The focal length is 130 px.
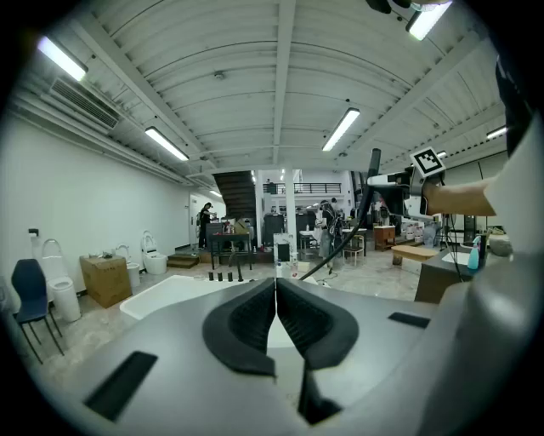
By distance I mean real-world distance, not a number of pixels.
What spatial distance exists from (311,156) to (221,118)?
2.400 metres

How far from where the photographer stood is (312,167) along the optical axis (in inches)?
133.95

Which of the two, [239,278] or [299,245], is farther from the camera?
[299,245]

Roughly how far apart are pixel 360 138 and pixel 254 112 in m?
2.254

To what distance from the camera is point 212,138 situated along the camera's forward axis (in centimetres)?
220.3

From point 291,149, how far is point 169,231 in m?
4.068

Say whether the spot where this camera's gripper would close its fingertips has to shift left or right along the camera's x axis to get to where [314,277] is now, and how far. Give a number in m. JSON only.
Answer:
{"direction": "right", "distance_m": 0.803}

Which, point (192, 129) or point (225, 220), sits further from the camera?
point (225, 220)

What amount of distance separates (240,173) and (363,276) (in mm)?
4118

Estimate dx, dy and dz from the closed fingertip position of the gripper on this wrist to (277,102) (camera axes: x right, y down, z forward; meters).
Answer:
(0.070, -1.601, 1.252)

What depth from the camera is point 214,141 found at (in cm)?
232.0

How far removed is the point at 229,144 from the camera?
8.195 ft

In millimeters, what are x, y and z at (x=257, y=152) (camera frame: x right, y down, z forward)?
(-341, -1634, 2967)

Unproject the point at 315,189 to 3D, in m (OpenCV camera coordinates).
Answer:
(1.961, -1.293, 5.450)

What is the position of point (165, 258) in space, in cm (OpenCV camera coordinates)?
(-245.2, 92.2, 238.2)

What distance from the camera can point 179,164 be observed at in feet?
9.802

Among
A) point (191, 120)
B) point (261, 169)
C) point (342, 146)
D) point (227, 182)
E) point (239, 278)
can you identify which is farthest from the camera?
point (227, 182)

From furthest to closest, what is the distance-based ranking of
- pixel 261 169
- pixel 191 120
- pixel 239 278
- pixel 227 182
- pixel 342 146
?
pixel 227 182 > pixel 261 169 > pixel 342 146 > pixel 191 120 > pixel 239 278

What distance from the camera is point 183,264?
2.776 m

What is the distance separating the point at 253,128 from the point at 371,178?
2.449 metres

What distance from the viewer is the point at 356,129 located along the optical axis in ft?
6.451

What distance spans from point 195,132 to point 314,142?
8.055 ft

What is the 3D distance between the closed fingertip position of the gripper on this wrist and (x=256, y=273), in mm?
2739

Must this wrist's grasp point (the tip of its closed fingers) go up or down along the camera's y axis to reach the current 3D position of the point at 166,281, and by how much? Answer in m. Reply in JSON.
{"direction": "down", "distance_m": 0.568}

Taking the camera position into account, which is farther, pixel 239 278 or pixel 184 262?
pixel 184 262

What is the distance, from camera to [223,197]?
449.5 cm

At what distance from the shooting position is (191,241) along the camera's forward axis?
170.95 inches
